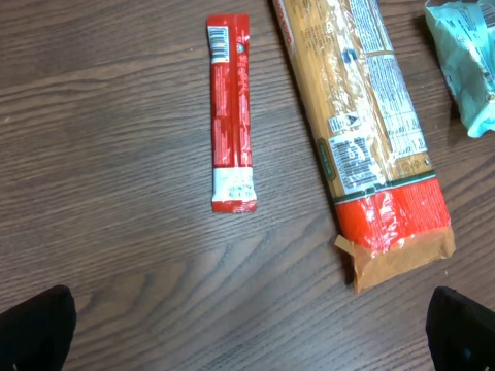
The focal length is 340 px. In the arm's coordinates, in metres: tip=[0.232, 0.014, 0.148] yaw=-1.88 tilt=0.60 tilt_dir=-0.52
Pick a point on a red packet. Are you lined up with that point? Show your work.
Red packet: pixel (235, 199)
Spot straight below the gripper: (214, 257)
Offset right in the picture ≈ 0.014 m
Offset up in the picture ≈ 0.043 m
Picture right, in the arm's axes = (cos(yaw), sin(yaw)) = (cos(-1.88), sin(-1.88)) = (-0.304, -0.953)
Picture up, in the arm's axes = (-sin(yaw), cos(yaw)) = (0.953, -0.304)
Move = offset right · picture right + offset up · picture up = 0.014 · (-0.304, -0.953) + 0.043 · (0.953, -0.304) = (0.037, -0.026) m
New position = tip + move = (0.232, 0.014) + (0.037, -0.026) = (0.269, -0.012) m
Length of the move = √(0.037² + (-0.026)²) = 0.045 m
Lined up (within 0.02 m)? 0.045 ≥ 0.02, so no
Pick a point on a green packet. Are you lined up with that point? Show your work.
Green packet: pixel (487, 78)
Spot straight below the gripper: (214, 257)
Offset right in the picture ≈ 0.214 m
Offset up in the picture ≈ 0.144 m
Picture right, in the arm's axes = (cos(yaw), sin(yaw)) = (cos(-1.88), sin(-1.88)) = (-0.304, -0.953)
Picture up, in the arm's axes = (-sin(yaw), cos(yaw)) = (0.953, -0.304)
Move = offset right · picture right + offset up · picture up = 0.214 · (-0.304, -0.953) + 0.144 · (0.953, -0.304) = (0.072, -0.248) m
New position = tip + move = (0.232, 0.014) + (0.072, -0.248) = (0.304, -0.234) m
Length of the move = √(0.072² + (-0.248)²) = 0.258 m
Lined up (within 0.02 m)? 0.258 ≥ 0.02, so no
